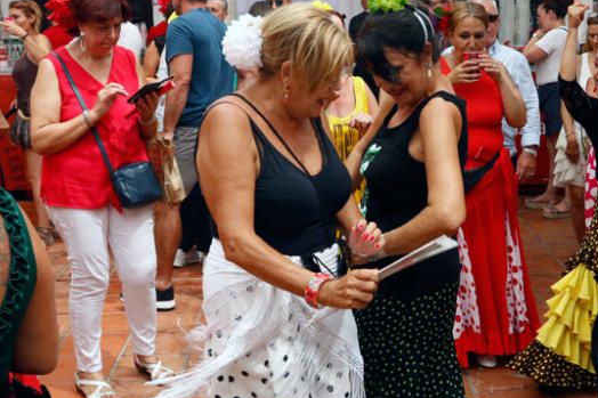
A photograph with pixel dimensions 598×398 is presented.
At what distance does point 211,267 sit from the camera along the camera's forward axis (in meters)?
2.68

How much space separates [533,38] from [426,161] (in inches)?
233

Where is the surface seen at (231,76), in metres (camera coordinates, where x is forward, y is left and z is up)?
(6.17, 0.43, 0.79)

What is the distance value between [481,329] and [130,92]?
2031 millimetres

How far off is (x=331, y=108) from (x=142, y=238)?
116cm

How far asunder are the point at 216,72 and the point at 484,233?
221 centimetres

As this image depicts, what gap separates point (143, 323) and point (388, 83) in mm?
2122

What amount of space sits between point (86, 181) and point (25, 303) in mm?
2437

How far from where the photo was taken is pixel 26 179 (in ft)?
28.5

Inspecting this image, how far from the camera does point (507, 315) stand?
4666 mm

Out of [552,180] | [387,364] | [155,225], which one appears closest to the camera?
[387,364]

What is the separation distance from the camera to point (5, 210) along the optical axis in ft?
6.11

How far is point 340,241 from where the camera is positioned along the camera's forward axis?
286 cm

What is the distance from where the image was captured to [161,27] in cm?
772

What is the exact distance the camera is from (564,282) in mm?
4277

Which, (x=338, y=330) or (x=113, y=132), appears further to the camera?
(x=113, y=132)

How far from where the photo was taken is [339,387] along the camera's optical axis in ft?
8.84

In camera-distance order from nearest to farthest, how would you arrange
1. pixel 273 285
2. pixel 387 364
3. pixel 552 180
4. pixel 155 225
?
1. pixel 273 285
2. pixel 387 364
3. pixel 155 225
4. pixel 552 180

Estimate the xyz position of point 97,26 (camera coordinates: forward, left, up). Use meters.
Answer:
(4.21, 0.86, 0.74)

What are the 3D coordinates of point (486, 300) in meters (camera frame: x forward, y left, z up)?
(4.63, -0.94, -0.51)

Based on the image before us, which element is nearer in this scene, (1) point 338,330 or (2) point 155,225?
(1) point 338,330

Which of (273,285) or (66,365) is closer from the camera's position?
(273,285)

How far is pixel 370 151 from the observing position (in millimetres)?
3231
